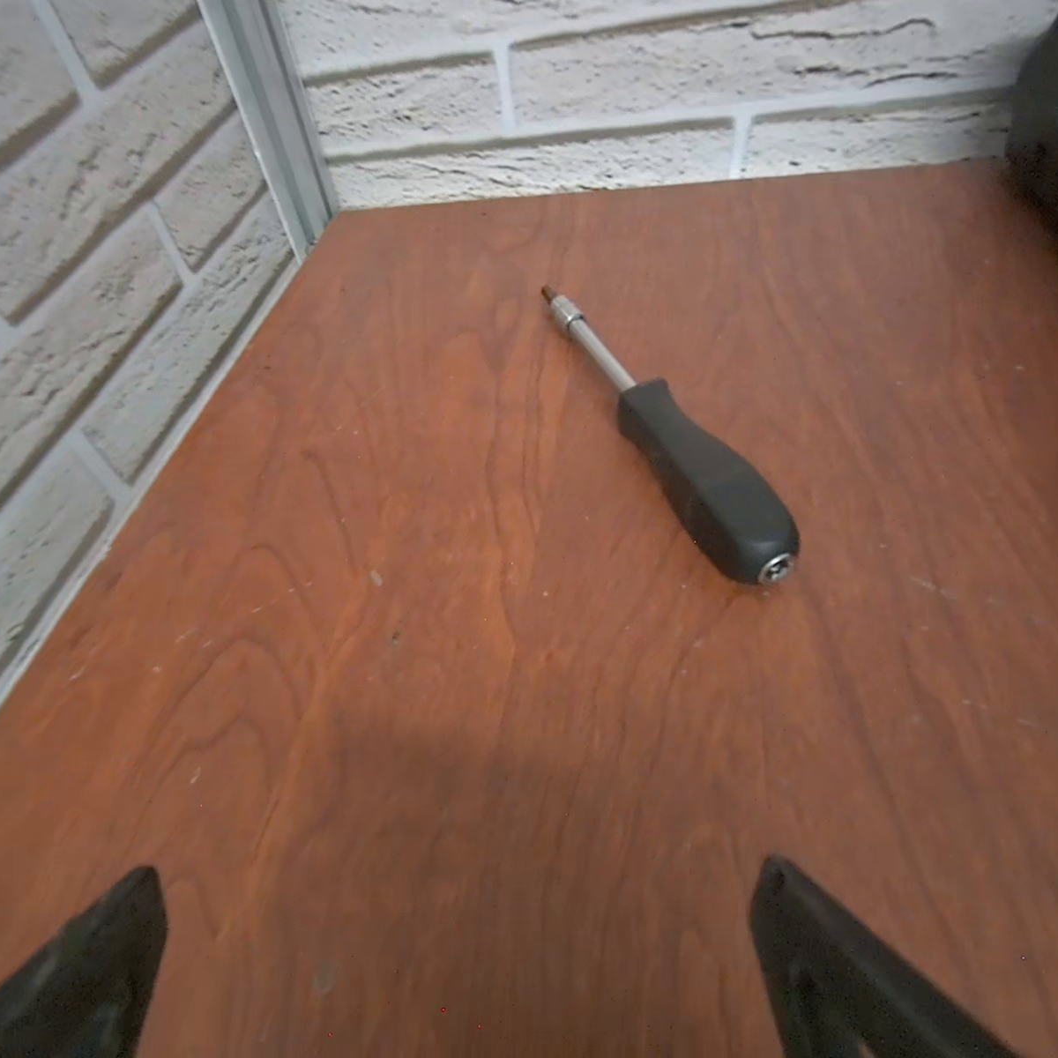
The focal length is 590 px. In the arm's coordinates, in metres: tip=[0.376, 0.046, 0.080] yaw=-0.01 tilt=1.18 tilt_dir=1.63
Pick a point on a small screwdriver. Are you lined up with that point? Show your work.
Small screwdriver: at (726, 504)
Spot straight below the gripper: (514, 954)
Error right in the picture ≈ 0.078 m
Error up in the picture ≈ 0.109 m
Picture right, in the arm's axes = (cos(yaw), sin(yaw)) = (cos(-0.01), sin(-0.01)) = (1.000, -0.010)
Picture up, in the arm's axes = (-sin(yaw), cos(yaw)) = (0.010, 1.000)
Move = error right × picture right + error up × picture up = 0.078 × (1.000, -0.010) + 0.109 × (0.010, 1.000) = (0.079, 0.108) m
Target = tip + move = (0.376, 0.046) + (0.079, 0.108) = (0.455, 0.154) m
Distance to move = √(0.079² + 0.108²) = 0.134 m
Lined up (within 0.02 m)? 0.134 ≥ 0.02, so no
